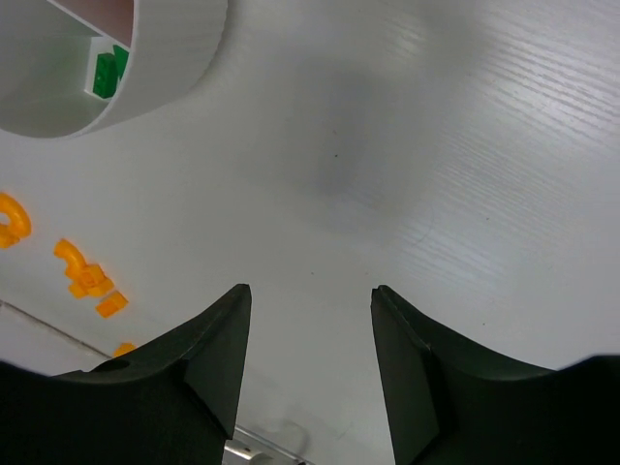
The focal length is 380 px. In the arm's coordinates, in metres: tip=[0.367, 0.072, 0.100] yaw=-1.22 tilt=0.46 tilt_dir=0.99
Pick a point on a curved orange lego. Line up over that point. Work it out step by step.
Curved orange lego: at (17, 228)
Going straight down, the gripper lands at: (362, 189)
Offset right in the image ~ -0.317 m
Offset up in the image ~ -0.068 m
Image right, in the arm's axes = (cos(yaw), sin(yaw)) = (cos(-1.22), sin(-1.22)) = (0.344, -0.939)
Image up, in the arm's axes = (-sin(yaw), cos(yaw)) = (0.939, 0.344)
Move = offset right * image right + offset up * image up = -0.317 * (0.344, -0.939) + (-0.068) * (0.939, 0.344) = (-0.173, 0.274) m
Target = tip + move = (0.367, 0.072) + (-0.173, 0.274) = (0.194, 0.346) m
Length of the move = sqrt((-0.173)**2 + 0.274**2) = 0.324 m
Lined up to begin with (within 0.02 m)? 0.324 >= 0.02, so no
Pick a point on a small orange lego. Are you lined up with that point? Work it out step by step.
Small orange lego: at (114, 302)
Going straight down, the gripper lands at: (362, 189)
Offset right in the image ~ -0.229 m
Offset up in the image ~ -0.136 m
Image right, in the arm's axes = (cos(yaw), sin(yaw)) = (cos(-1.22), sin(-1.22)) = (0.344, -0.939)
Image up, in the arm's axes = (-sin(yaw), cos(yaw)) = (0.939, 0.344)
Move = offset right * image right + offset up * image up = -0.229 * (0.344, -0.939) + (-0.136) * (0.939, 0.344) = (-0.206, 0.168) m
Target = tip + move = (0.367, 0.072) + (-0.206, 0.168) = (0.161, 0.240) m
Length of the move = sqrt((-0.206)**2 + 0.168**2) = 0.266 m
Lined up (within 0.02 m)? 0.266 >= 0.02, so no
